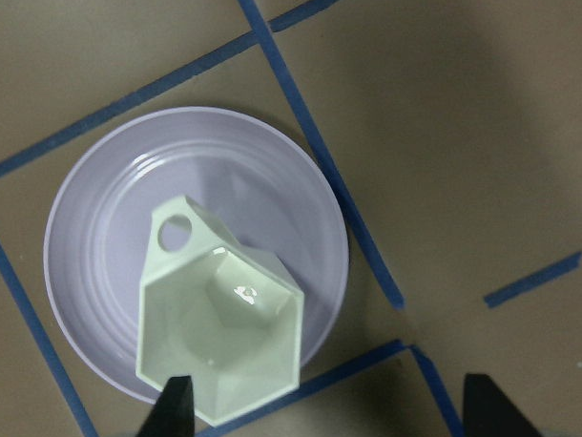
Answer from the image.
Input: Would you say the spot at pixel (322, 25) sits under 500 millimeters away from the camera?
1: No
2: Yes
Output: 2
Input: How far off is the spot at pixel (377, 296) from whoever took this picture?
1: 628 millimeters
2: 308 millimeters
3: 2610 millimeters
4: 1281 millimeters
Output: 2
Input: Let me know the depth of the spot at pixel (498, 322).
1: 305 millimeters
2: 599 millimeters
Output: 1
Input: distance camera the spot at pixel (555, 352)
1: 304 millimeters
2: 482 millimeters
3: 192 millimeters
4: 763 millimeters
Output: 1
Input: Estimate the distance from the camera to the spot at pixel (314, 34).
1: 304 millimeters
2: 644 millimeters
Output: 1
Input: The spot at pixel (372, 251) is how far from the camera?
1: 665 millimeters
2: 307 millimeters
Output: 2
